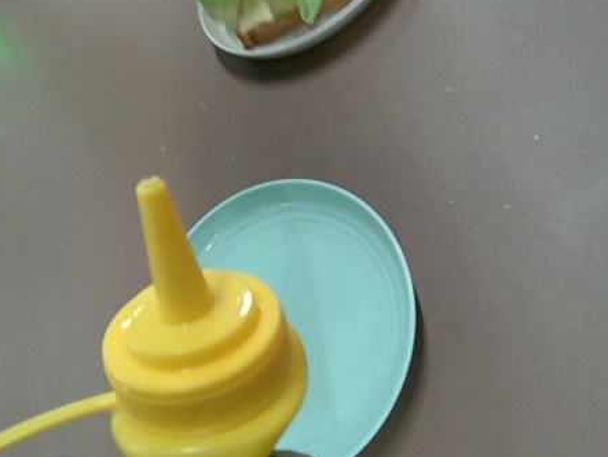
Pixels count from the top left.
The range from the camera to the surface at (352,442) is 28.8cm.
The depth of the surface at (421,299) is 32.1cm.
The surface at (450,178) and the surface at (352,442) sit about 17.0cm from each other.
